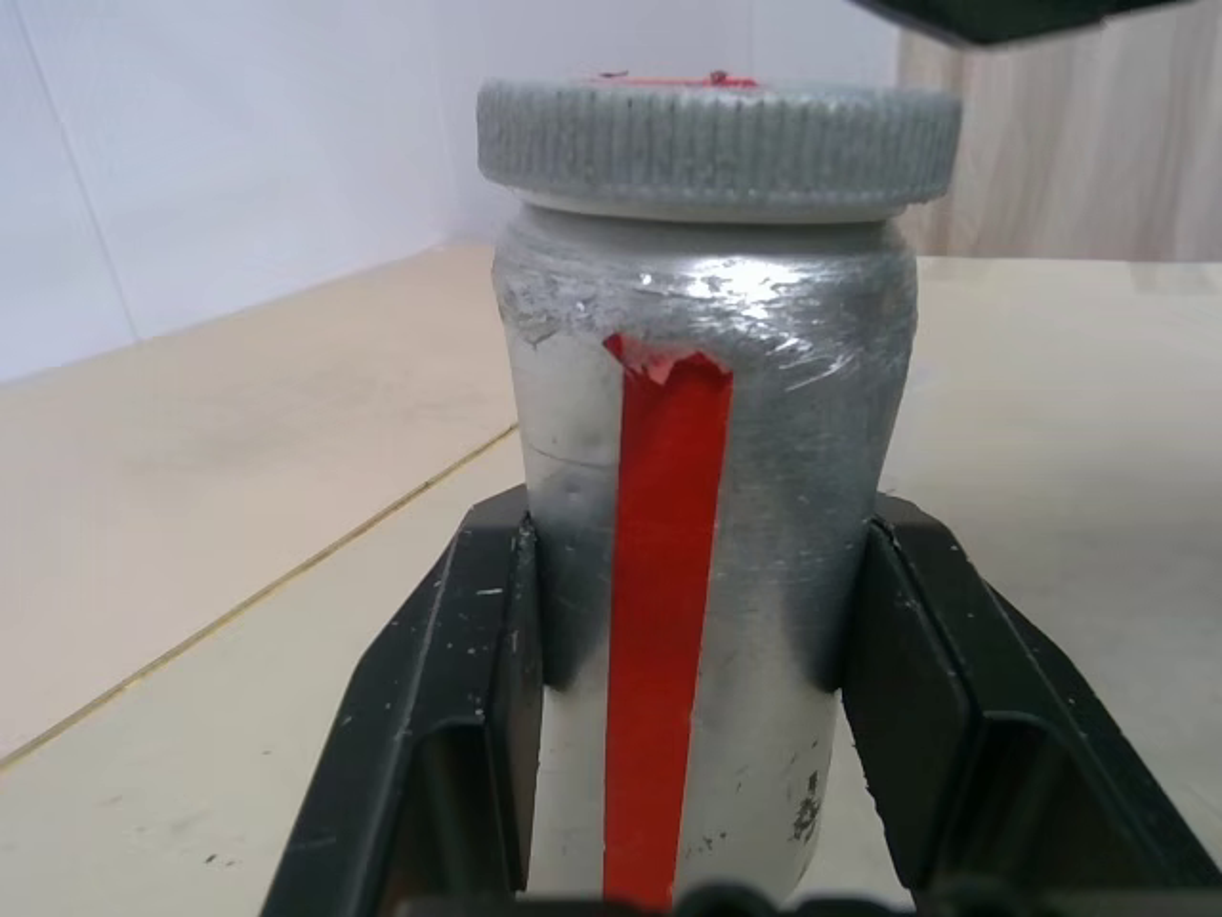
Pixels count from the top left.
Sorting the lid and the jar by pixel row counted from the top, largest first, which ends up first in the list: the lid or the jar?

the jar

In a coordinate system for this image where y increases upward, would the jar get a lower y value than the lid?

yes

